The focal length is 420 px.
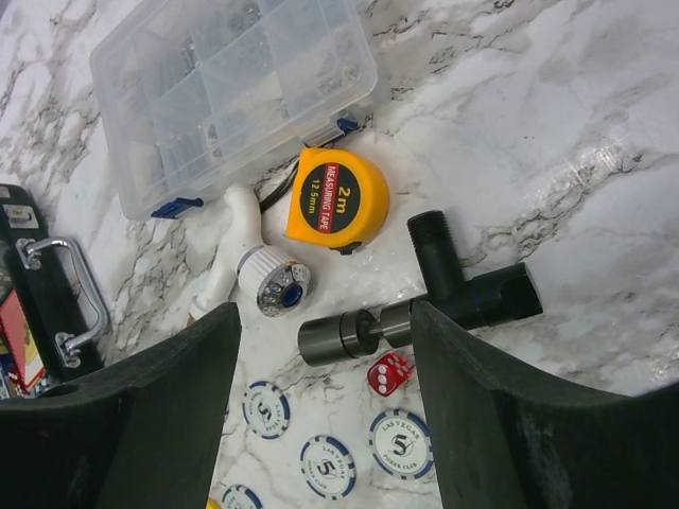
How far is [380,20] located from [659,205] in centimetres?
17.4

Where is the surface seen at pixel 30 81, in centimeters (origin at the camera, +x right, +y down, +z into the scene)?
(-33.0, -18.5, 43.5)

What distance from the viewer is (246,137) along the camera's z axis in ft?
0.778

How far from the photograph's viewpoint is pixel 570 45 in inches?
7.63

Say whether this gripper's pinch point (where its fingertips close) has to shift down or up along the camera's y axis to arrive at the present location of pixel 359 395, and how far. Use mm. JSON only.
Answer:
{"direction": "down", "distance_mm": 65}

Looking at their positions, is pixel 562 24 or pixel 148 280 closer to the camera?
pixel 562 24

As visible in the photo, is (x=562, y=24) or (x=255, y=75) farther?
(x=255, y=75)

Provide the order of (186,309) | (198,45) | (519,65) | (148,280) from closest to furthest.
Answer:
(519,65) < (198,45) < (186,309) < (148,280)

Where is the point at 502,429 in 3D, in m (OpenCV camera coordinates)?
(0.026, 0.028, 0.067)

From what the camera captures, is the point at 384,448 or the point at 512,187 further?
the point at 384,448

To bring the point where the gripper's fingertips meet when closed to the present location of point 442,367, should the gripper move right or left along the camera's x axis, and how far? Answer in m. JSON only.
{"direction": "right", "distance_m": 0.031}

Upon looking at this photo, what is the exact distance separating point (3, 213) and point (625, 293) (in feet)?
1.656

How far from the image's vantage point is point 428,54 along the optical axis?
227 millimetres

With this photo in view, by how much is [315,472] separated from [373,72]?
243 millimetres

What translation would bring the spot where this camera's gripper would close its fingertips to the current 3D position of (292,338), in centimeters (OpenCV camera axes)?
(-2.7, 3.5, 12.8)

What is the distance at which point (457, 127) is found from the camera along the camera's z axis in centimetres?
22.0

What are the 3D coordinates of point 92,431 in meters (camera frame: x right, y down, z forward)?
(-0.037, 0.026, 0.061)

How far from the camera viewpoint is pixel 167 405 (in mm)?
87

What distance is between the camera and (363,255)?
249 millimetres

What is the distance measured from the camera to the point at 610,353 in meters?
0.189

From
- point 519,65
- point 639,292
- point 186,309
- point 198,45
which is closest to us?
point 639,292

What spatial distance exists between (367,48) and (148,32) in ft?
0.558

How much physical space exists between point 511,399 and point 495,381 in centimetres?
1.3

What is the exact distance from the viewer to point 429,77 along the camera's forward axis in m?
0.227

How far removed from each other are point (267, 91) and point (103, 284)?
0.850 feet

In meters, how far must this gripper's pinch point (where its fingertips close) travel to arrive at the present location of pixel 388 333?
0.077

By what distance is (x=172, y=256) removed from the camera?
13.10 inches
